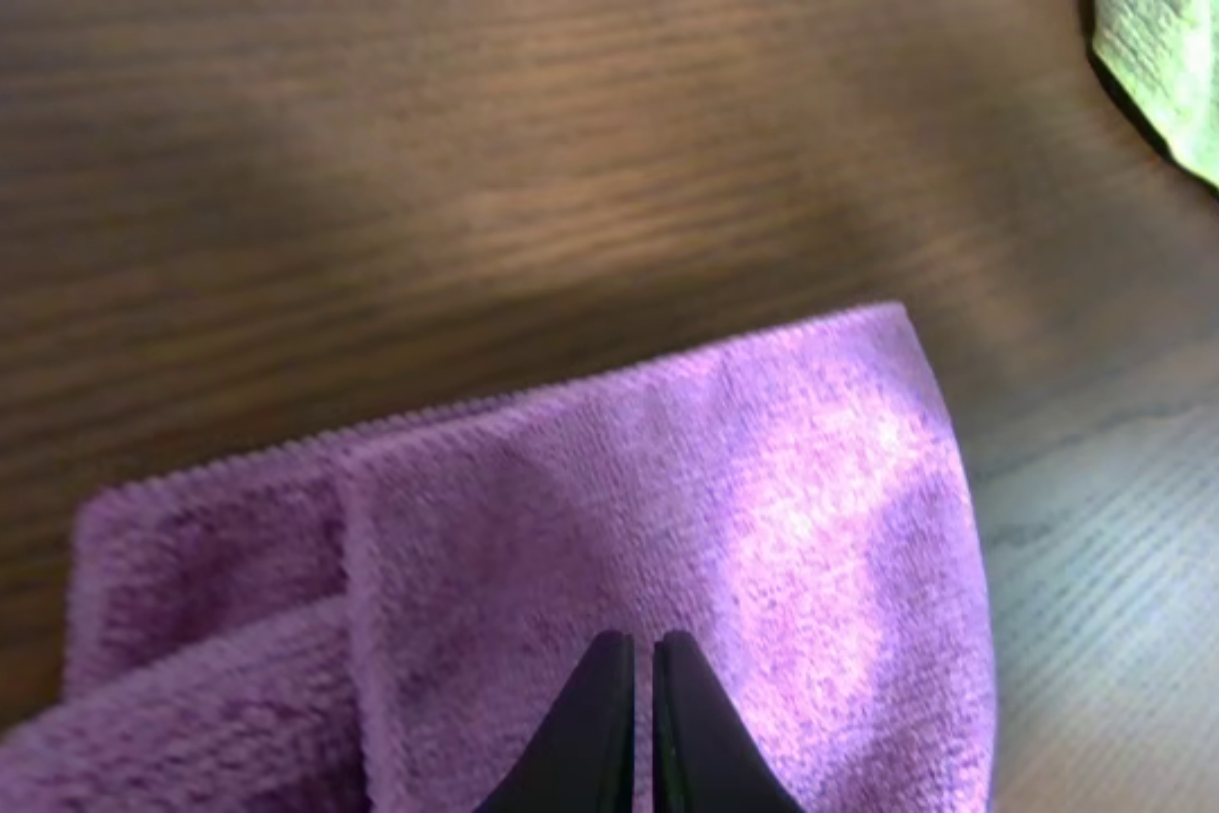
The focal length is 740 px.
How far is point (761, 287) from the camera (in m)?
0.178
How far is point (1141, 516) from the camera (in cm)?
22.6
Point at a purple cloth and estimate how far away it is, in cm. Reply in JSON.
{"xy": [319, 698], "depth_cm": 8.9}
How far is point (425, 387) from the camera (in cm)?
13.8
